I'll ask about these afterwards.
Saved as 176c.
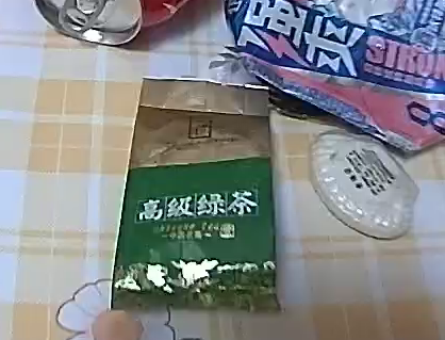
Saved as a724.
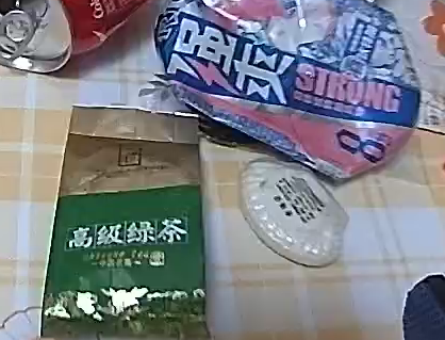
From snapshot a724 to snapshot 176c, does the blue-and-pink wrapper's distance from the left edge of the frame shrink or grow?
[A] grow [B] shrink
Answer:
[A] grow
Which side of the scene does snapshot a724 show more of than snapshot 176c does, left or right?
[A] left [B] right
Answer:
[B] right
